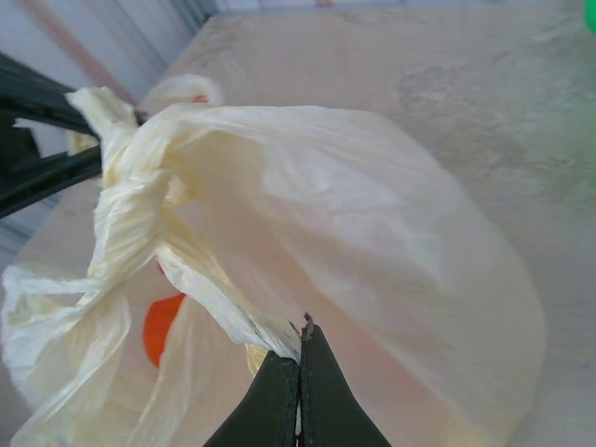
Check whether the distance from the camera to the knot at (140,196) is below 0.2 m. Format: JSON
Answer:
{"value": true}
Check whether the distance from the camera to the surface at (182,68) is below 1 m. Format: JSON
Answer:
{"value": true}
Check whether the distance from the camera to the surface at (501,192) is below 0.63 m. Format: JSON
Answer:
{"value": true}
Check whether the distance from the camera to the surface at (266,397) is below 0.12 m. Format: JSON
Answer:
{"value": true}
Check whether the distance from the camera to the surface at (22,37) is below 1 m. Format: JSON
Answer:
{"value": true}
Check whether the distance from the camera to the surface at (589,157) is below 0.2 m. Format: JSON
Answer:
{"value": false}
